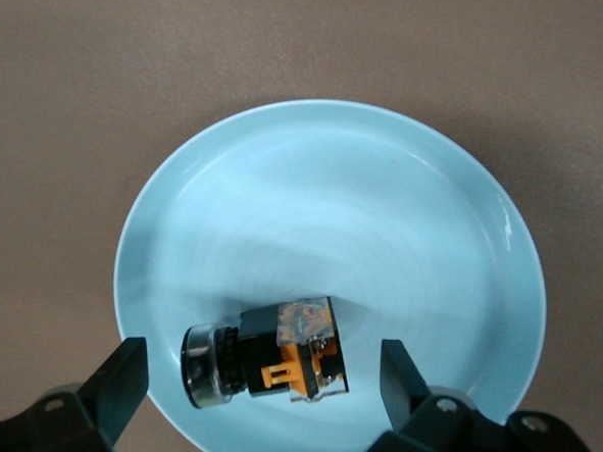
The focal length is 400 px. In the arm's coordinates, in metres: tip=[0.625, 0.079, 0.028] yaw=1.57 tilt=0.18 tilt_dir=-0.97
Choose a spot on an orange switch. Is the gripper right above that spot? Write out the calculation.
Orange switch: pixel (287, 353)
Going straight down, the gripper lands at: (264, 360)
Error right in the picture ≈ 0.011 m
Error up in the picture ≈ 0.006 m
Picture right, in the arm's axes = (cos(yaw), sin(yaw)) = (cos(1.57), sin(1.57)) = (0.001, 1.000)
Picture up, in the arm's axes = (-sin(yaw), cos(yaw)) = (-1.000, 0.001)
Move = error right * picture right + error up * picture up = 0.011 * (0.001, 1.000) + 0.006 * (-1.000, 0.001) = (-0.006, 0.011) m
Goal = tip + move = (0.625, 0.079) + (-0.006, 0.011) = (0.619, 0.090) m
Length of the move = sqrt((-0.006)^2 + 0.011^2) = 0.013 m
Lined up (within 0.02 m)? 0.013 < 0.02, so yes
